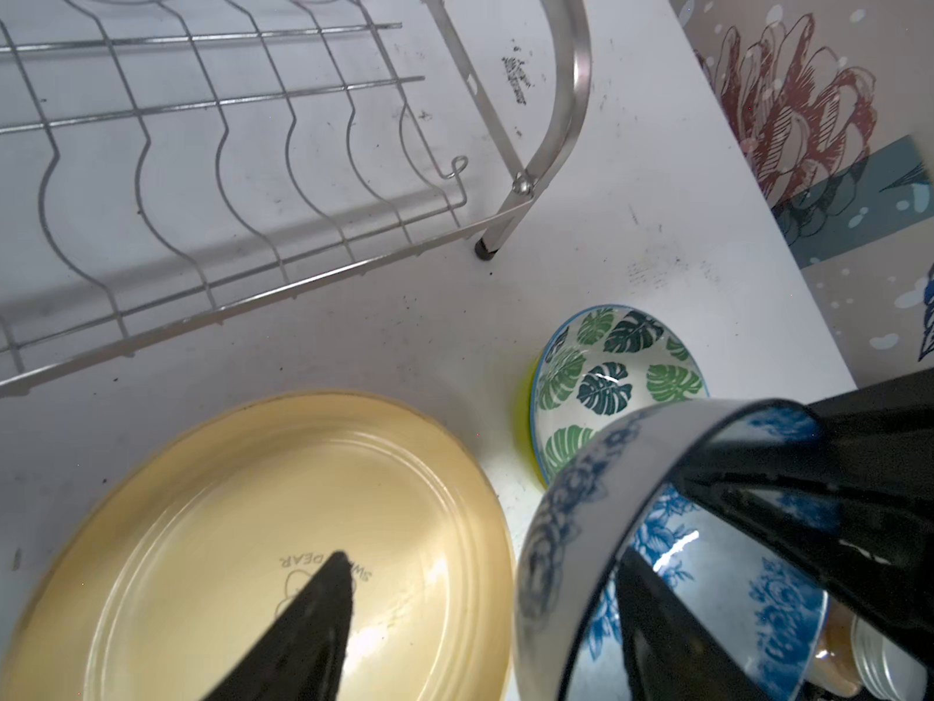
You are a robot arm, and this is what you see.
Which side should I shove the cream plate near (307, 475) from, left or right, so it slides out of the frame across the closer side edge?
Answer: right
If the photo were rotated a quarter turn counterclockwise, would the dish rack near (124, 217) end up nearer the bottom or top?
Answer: bottom
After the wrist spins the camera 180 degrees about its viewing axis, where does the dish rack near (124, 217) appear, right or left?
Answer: right
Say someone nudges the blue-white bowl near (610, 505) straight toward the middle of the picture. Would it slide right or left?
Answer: left
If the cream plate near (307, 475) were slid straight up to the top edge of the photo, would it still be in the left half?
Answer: yes
